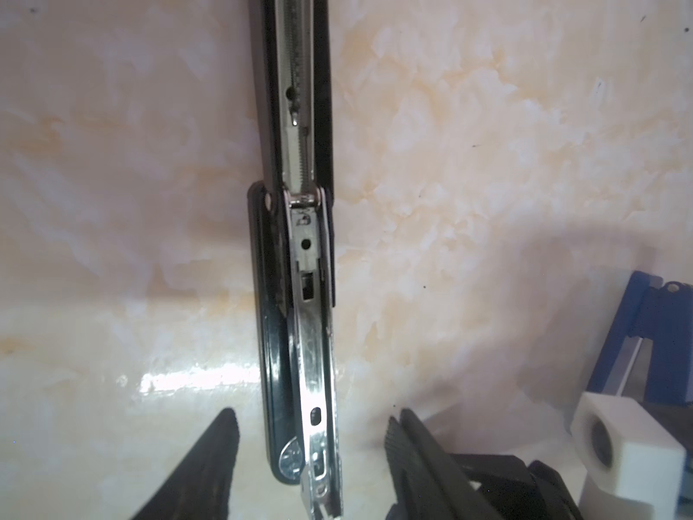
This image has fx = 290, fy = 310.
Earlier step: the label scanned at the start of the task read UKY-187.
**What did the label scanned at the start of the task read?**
The label read UKY-187.

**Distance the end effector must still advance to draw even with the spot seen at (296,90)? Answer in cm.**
4.9

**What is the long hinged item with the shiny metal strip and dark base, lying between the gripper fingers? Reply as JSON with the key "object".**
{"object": "stapler"}

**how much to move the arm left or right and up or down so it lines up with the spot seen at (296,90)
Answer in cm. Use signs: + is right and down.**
[-0.5, -9.1]

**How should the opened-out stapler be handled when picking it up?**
Grip gently, avoiding the hinge

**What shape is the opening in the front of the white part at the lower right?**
The opening is round or oval.

